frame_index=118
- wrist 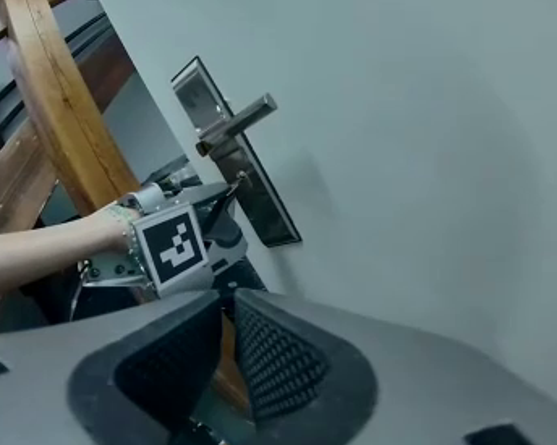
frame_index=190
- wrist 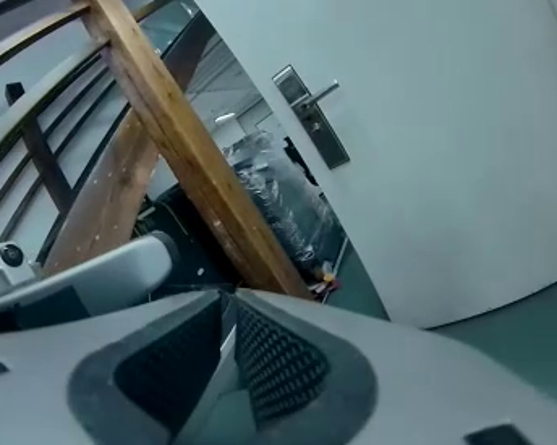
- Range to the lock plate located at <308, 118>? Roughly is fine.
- About 71 cm
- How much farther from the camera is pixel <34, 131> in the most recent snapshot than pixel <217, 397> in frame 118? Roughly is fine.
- 43 cm
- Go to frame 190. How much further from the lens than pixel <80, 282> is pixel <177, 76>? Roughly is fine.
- About 101 cm
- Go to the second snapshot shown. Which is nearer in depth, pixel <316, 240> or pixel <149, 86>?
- Pixel <149, 86>
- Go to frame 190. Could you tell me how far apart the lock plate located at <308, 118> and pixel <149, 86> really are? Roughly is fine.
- About 59 cm
